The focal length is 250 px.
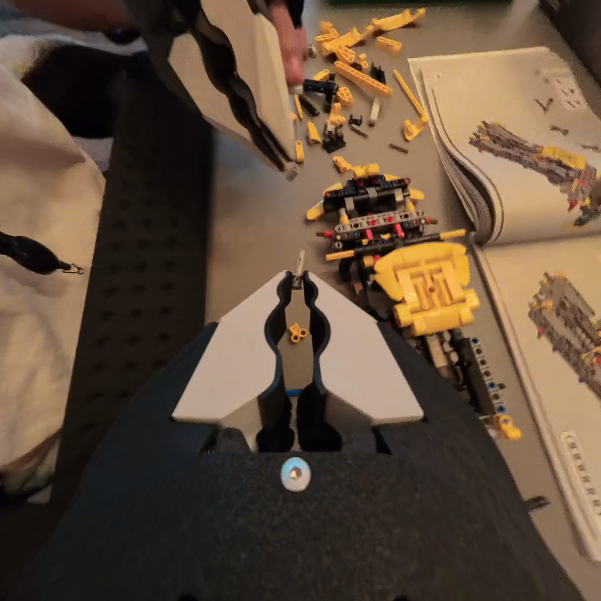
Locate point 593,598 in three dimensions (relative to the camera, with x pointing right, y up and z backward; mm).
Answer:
(212, -215, -182)

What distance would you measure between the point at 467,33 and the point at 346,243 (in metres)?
0.369

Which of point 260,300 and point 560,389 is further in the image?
point 560,389

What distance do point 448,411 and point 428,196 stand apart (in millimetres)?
269

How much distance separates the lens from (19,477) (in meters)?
0.230

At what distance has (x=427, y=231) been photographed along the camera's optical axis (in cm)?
26.0

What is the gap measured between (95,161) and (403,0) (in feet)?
1.514

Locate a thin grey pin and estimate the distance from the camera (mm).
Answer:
(299, 260), 156 mm

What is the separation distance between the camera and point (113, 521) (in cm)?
4.3

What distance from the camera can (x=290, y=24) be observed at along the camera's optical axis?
144 millimetres

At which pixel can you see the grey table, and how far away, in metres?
(253,227), 0.258 metres

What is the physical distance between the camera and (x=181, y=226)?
0.773 ft

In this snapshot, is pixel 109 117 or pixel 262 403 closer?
pixel 262 403

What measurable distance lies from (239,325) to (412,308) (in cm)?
12.5

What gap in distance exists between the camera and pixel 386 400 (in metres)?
0.068

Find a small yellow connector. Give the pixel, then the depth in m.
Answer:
(298, 333), 0.224 m

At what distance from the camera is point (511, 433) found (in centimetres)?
17.0

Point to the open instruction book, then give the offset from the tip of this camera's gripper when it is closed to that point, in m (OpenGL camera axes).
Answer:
[520,156], offset (0.226, 0.133, -0.106)

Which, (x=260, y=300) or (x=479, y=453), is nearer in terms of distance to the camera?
(x=479, y=453)

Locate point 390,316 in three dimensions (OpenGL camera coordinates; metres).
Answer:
(0.066, -0.012, -0.186)

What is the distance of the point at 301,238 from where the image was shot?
256mm

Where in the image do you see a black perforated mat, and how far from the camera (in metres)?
(146, 260), 0.225 metres
